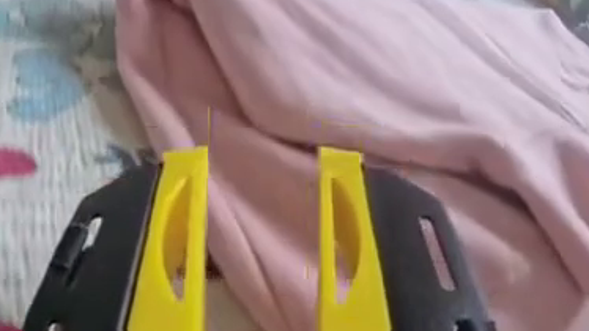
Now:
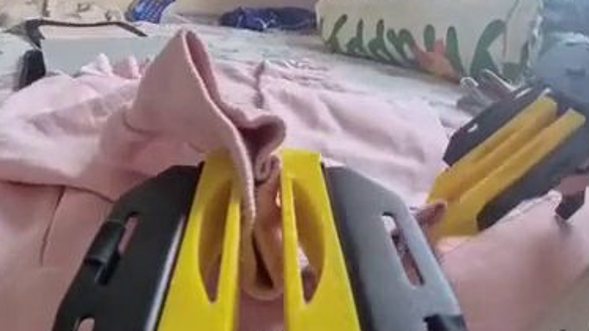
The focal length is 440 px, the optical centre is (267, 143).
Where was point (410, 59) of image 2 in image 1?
out of view
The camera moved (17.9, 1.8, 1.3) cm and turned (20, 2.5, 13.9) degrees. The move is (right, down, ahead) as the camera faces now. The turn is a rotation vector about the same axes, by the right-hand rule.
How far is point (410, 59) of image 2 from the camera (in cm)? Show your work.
Match in image 1: out of view, so can't triangulate
Depth by eye ~ 136.9 cm
